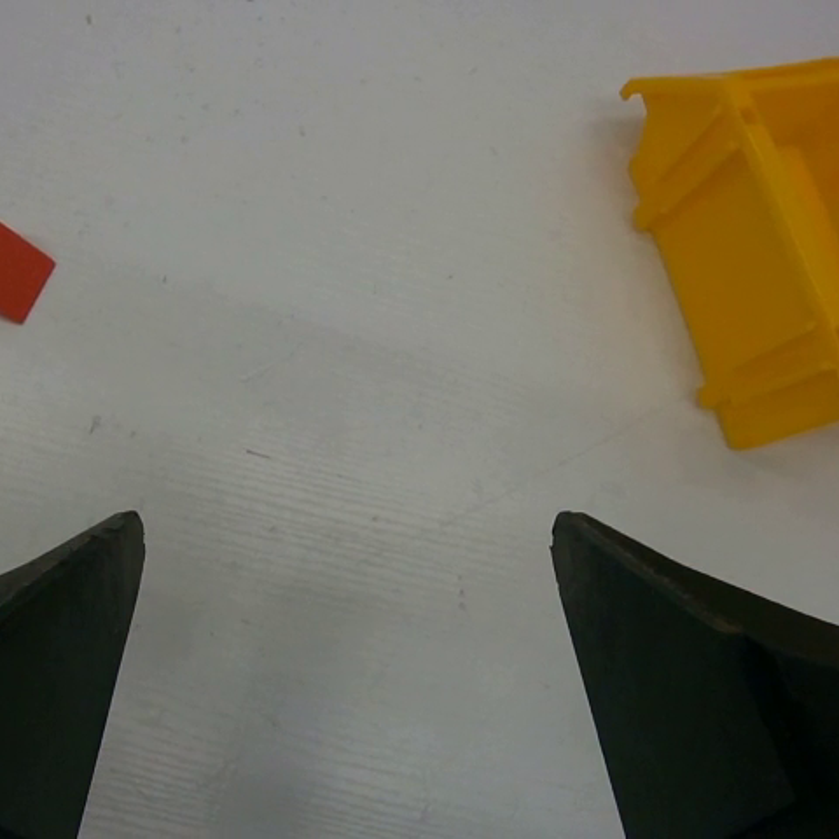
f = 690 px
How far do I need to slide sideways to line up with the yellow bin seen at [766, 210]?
My estimate is 0.146 metres to the right.

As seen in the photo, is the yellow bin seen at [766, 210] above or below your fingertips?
The yellow bin seen at [766, 210] appears above the fingertips in the photo.

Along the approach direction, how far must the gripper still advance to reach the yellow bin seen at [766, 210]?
0.133 metres in the pointing direction.

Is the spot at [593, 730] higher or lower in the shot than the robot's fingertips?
The spot at [593, 730] is lower in the shot.

